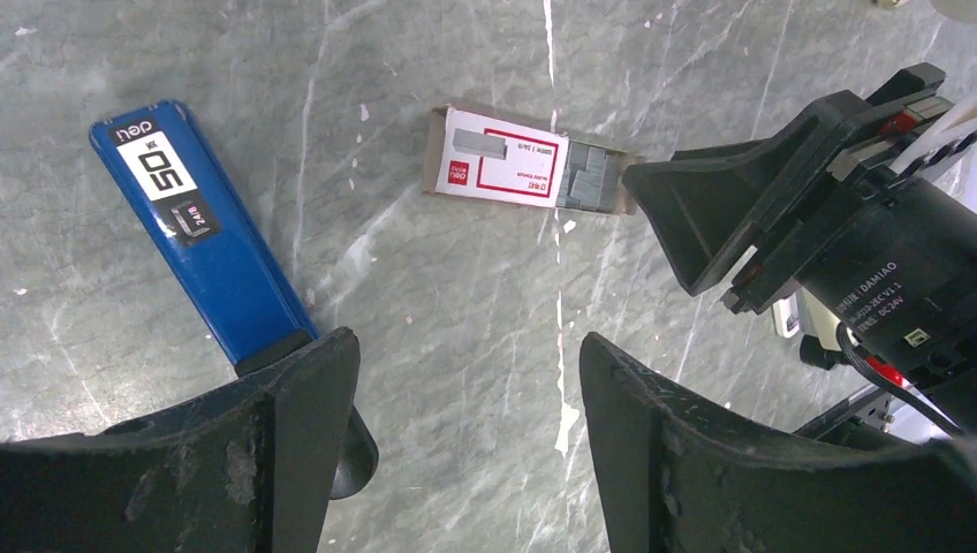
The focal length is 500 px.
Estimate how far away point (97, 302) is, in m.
0.179
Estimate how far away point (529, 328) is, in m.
0.285
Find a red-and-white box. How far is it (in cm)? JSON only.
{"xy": [493, 160], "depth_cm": 23.1}
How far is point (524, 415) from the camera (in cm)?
30.0
